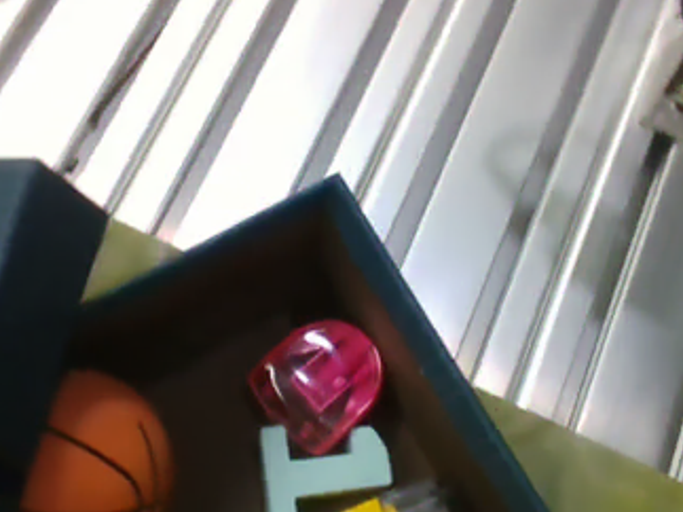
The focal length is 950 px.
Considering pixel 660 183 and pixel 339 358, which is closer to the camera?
pixel 339 358

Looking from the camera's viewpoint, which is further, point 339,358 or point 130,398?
point 339,358

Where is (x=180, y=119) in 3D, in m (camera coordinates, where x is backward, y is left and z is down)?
(-0.354, 0.059, -0.050)

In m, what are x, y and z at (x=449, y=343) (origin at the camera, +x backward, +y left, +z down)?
(-0.340, -0.038, 0.031)

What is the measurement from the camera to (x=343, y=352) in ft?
1.007

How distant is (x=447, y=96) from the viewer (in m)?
0.375

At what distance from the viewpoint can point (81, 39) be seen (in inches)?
14.09

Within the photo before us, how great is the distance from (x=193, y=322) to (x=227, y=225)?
4.8cm

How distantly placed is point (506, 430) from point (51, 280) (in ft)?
0.553

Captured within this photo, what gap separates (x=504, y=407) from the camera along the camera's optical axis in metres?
0.332

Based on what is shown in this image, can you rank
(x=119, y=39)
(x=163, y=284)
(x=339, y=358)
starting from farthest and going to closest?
(x=119, y=39), (x=339, y=358), (x=163, y=284)

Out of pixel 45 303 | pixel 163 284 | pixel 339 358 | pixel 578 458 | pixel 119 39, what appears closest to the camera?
pixel 45 303

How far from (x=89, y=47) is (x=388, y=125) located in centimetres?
11.5

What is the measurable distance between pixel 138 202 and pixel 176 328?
0.059 metres

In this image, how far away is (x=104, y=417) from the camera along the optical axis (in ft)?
0.837

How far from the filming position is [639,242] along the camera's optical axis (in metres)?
0.366

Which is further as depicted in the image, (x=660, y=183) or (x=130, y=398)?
(x=660, y=183)

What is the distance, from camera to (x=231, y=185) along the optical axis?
348mm

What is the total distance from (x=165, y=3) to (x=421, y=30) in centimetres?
10.0

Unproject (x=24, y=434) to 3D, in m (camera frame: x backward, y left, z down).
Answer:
(-0.228, 0.076, 0.043)

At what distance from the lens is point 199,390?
312 millimetres

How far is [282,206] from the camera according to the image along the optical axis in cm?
26.6
